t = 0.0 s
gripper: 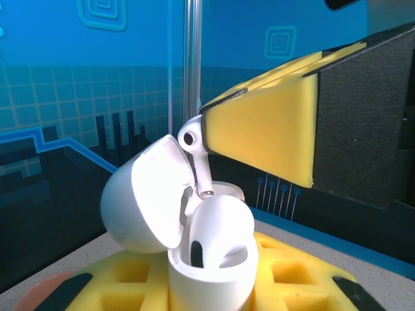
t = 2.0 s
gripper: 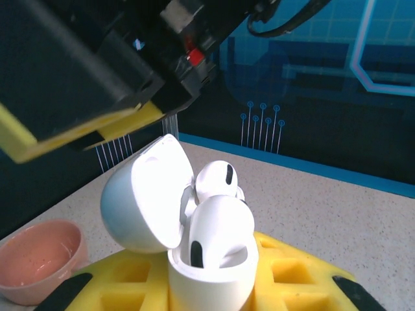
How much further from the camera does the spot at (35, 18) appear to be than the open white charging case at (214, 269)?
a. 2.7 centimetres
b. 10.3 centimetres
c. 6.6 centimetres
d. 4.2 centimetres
a
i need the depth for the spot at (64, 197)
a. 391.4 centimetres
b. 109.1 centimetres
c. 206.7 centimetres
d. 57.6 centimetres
d
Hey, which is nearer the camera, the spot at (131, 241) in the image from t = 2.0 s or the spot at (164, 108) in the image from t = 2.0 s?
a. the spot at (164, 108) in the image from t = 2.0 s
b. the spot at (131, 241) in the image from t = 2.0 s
b
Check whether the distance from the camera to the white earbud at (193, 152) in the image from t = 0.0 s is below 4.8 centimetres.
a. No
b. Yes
a
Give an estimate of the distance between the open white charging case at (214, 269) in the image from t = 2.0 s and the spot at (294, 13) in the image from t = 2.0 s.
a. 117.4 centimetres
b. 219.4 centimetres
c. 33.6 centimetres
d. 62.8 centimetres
d
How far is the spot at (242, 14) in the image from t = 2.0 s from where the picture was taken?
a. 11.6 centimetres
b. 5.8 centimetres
a
